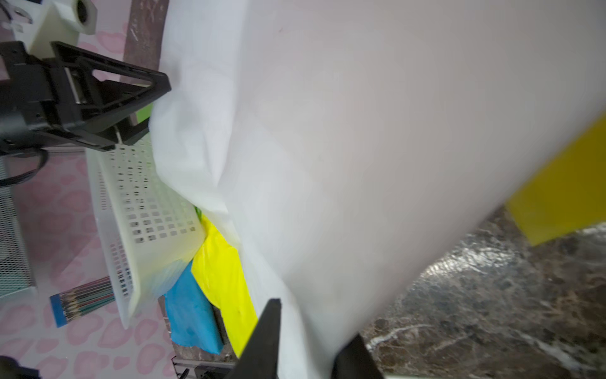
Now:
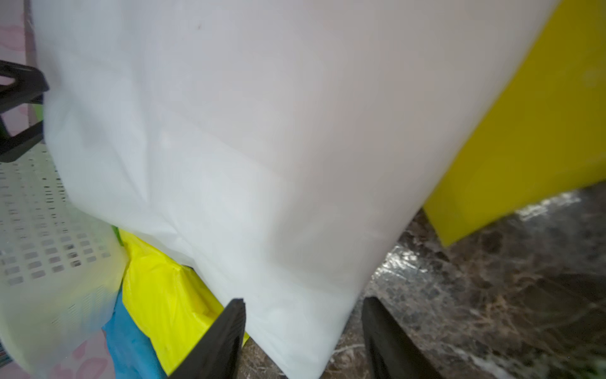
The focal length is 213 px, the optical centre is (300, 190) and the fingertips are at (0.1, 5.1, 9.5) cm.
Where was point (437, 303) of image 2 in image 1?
[508, 294]
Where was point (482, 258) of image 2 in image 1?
[558, 258]
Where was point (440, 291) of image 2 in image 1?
[512, 283]
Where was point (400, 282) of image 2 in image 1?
[473, 273]
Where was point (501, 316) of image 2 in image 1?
[571, 309]
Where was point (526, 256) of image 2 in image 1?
[601, 260]
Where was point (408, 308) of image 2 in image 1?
[479, 296]
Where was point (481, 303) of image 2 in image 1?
[553, 297]
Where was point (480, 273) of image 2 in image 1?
[554, 270]
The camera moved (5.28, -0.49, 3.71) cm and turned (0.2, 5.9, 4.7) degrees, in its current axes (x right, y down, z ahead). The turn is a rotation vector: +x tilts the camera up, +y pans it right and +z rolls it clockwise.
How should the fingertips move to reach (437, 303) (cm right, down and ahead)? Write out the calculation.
Same point in image 1: (508, 294)
Lens distortion: small
Corrected for the turn = (508, 294) rotated by (-0.2, -5.9, -4.7) degrees = (476, 271)
Shift in x = 476 - 437 = 39 px
Pixels from centre = 476 - 300 = 176 px
Depth = (focal length × move right - pixels from centre × move ahead) / shift = (213 × 5.28 - 176 × 3.71) / 39 = (1124.64 - 652.96) / 39 = 471.68 / 39 = 12.1 cm
Right of the camera ≈ 7.9 cm
Down from the camera ≈ 6.0 cm
From the fingertips = (right, down, depth) - fingertips = (7.9, 6.0, 12.1) - (0.1, 5.1, 9.5) = (7.8, 0.9, 2.6) cm
Would the fingertips close on that exact spot? no
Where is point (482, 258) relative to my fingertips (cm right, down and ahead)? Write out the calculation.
Same point in image 1: (558, 258)
Lens distortion: small
Corrected for the turn = (558, 258) rotated by (-0.2, -5.9, -4.7) degrees = (514, 233)
Shift in x = 514 - 482 = 32 px
Pixels from centre = 514 - 300 = 214 px
Depth = (focal length × move right - pixels from centre × move ahead) / shift = (213 × 5.28 - 214 × 3.71) / 32 = (1124.64 - 793.94) / 32 = 330.7 / 32 = 10.3 cm
Right of the camera ≈ 8.9 cm
Down from the camera ≈ 3.1 cm
From the fingertips = (right, down, depth) - fingertips = (8.9, 3.1, 10.3) - (0.1, 5.1, 9.5) = (8.8, -2.0, 0.8) cm
Would the fingertips close on that exact spot? no
